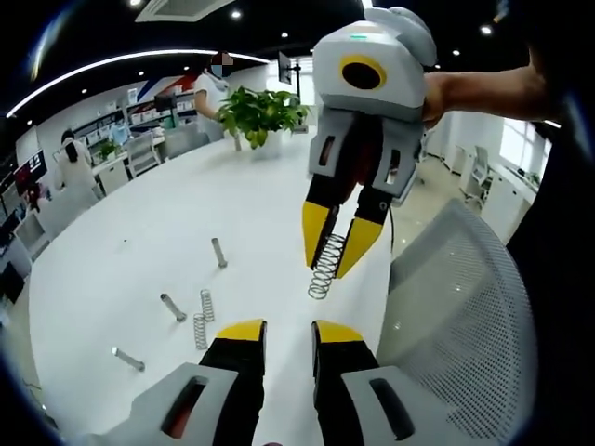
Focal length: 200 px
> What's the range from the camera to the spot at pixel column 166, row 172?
The depth is 0.789m.
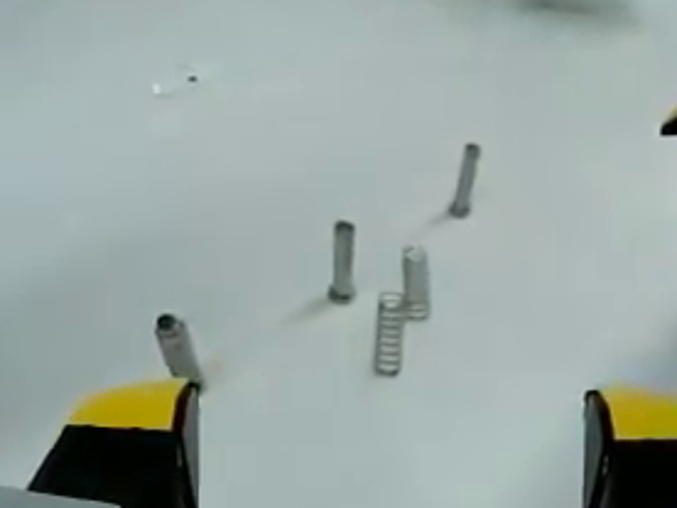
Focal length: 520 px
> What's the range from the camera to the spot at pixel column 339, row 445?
The depth is 0.253m.
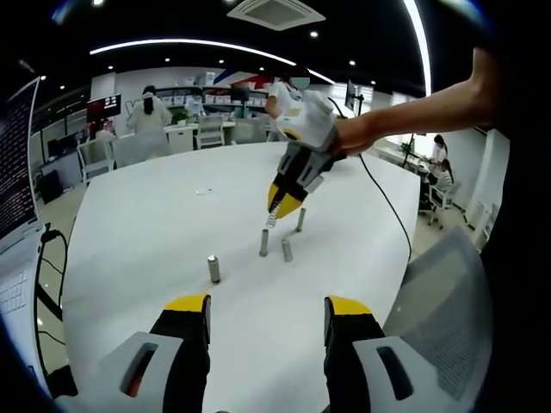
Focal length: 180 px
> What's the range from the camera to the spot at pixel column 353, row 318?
The depth is 0.075m.
